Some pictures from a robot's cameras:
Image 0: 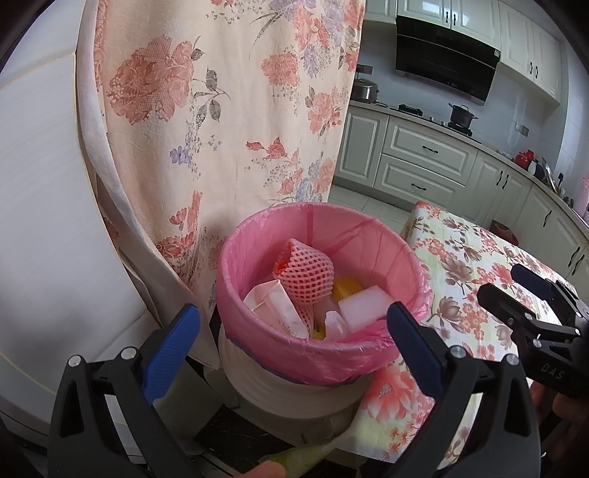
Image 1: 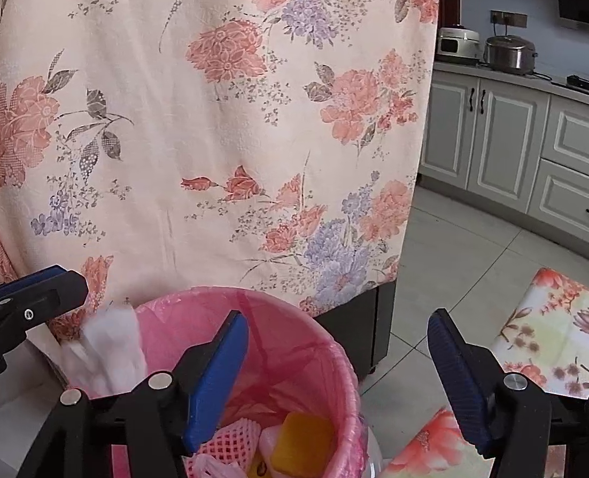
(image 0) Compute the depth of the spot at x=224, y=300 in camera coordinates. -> approximately 20.7cm
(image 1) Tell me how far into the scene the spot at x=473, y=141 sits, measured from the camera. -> approximately 149.8cm
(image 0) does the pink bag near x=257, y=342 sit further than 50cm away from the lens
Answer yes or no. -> no
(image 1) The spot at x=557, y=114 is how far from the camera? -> approximately 105.3cm
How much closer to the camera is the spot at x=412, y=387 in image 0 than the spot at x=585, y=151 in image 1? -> 80.8cm
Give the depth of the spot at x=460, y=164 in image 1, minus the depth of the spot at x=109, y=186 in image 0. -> 149.3cm
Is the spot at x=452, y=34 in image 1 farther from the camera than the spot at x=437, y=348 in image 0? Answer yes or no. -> yes
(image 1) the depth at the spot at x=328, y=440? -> approximately 26.8cm
